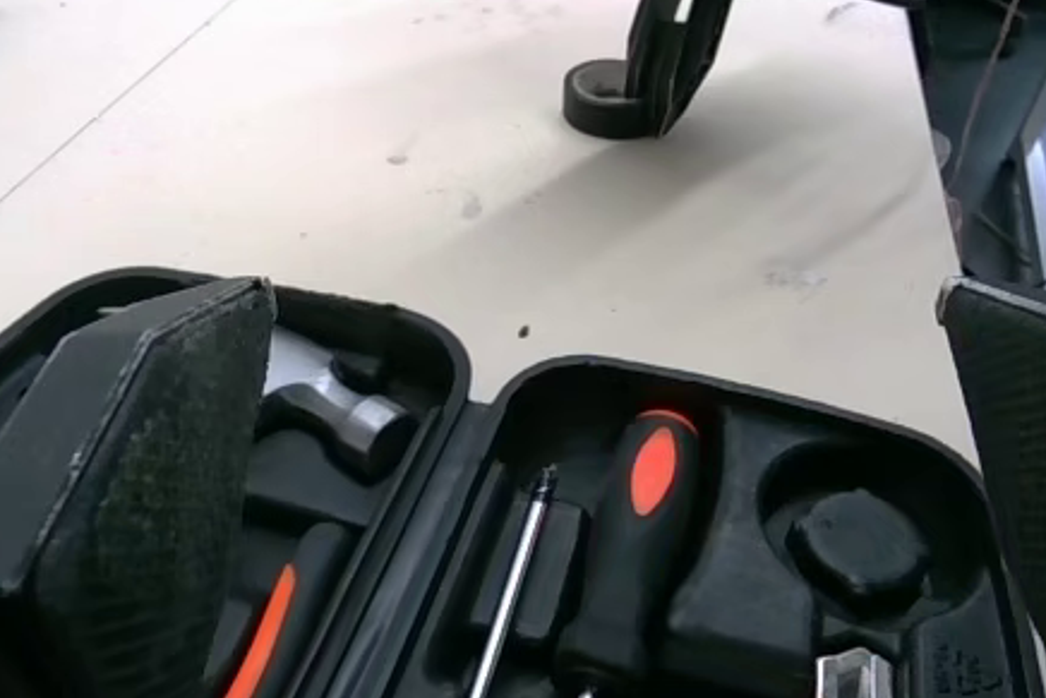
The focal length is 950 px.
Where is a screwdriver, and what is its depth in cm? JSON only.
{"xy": [651, 480], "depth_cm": 25.4}
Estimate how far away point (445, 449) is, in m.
0.254
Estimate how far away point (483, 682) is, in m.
0.212
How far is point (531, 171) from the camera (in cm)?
40.3
